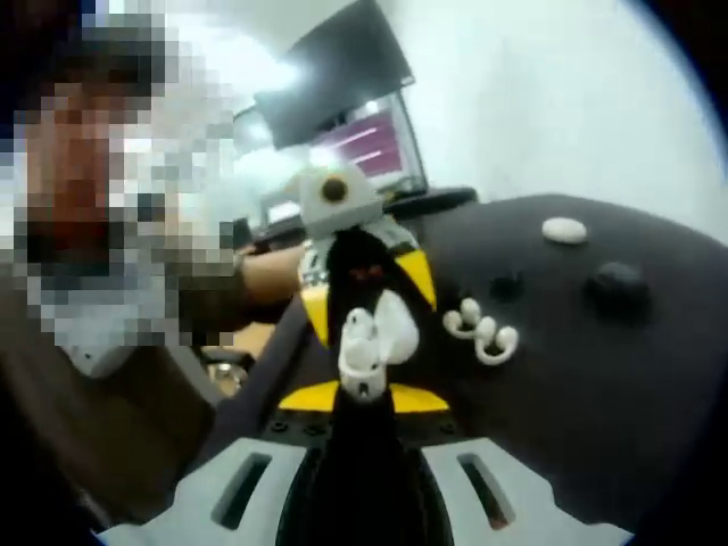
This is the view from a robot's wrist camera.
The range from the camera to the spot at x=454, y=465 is 5 cm.
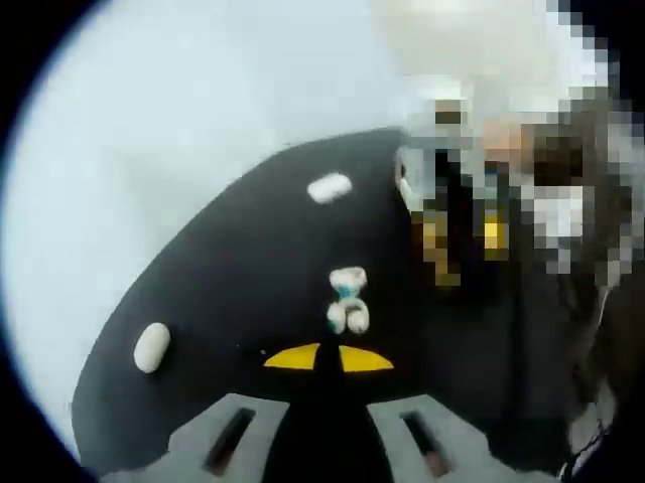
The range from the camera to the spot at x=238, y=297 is 20 cm.
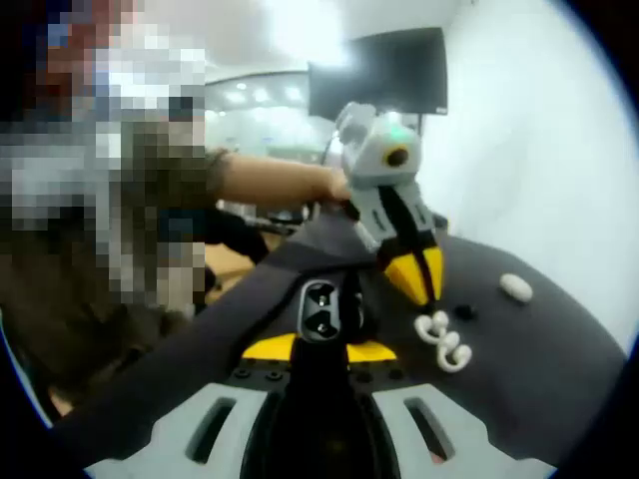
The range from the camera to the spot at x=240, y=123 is 232 cm.
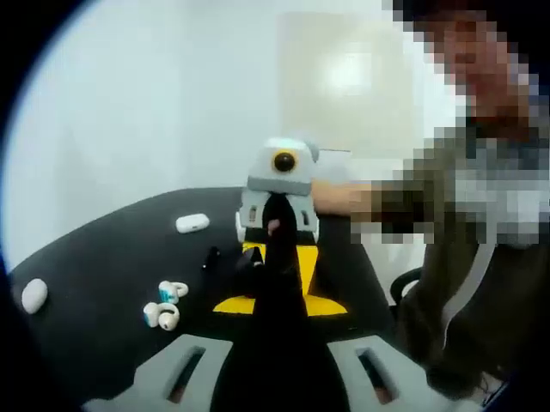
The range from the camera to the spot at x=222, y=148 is 71 cm.
